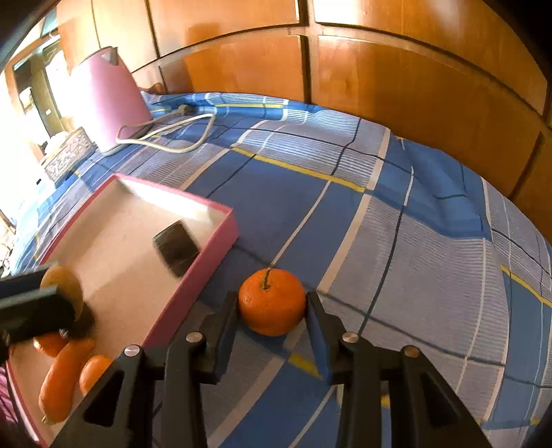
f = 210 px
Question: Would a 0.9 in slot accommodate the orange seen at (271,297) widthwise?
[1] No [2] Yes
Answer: [1] No

